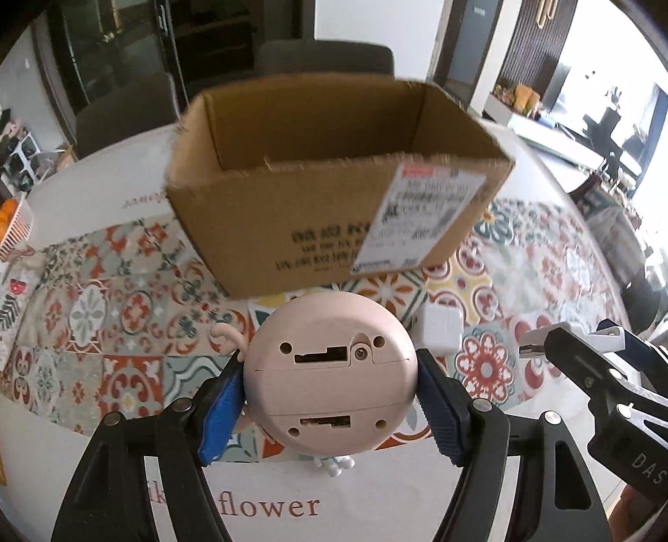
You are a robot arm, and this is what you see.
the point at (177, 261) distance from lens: 268 millimetres
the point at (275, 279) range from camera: 226 millimetres
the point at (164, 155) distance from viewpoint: 376 millimetres
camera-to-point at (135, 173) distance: 355 millimetres
